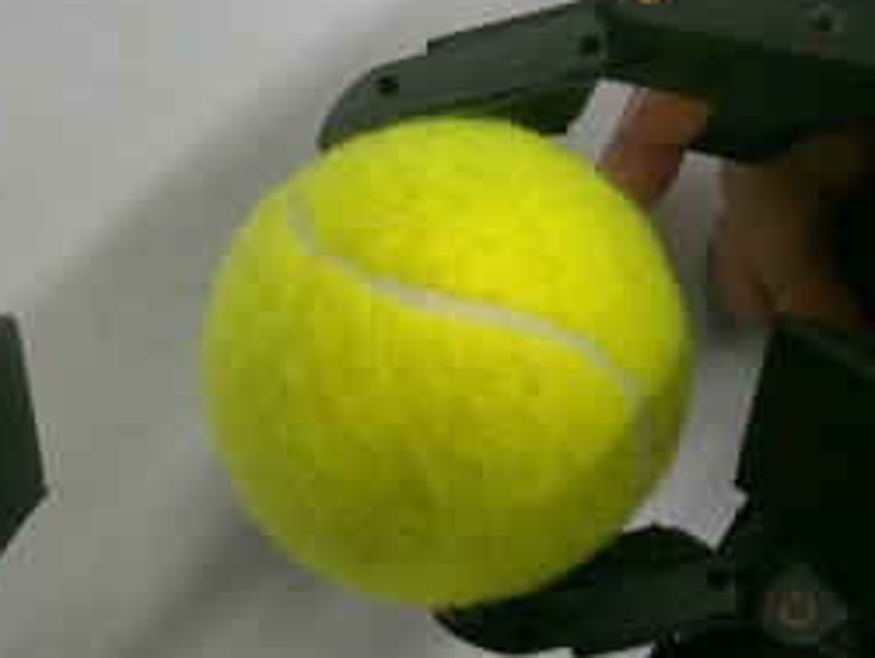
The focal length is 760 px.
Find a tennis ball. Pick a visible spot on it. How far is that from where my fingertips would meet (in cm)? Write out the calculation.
Where the fingertips would meet: at (390, 363), depth ~ 10.8 cm
Tennis ball: at (446, 348), depth ~ 8.0 cm
Forward = object depth - fingertip depth = 8.0 - 10.8 = -2.8 cm
Right of the fingertips ~ 0.5 cm
Down from the fingertips ~ 0.0 cm
Total distance = sqrt(forward**2 + right**2 + down**2) = sqrt((-2.8)**2 + 0.5**2 + 0.0**2) = 2.8 cm
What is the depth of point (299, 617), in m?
0.162
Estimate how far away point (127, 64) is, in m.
0.159
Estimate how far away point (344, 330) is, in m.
0.082
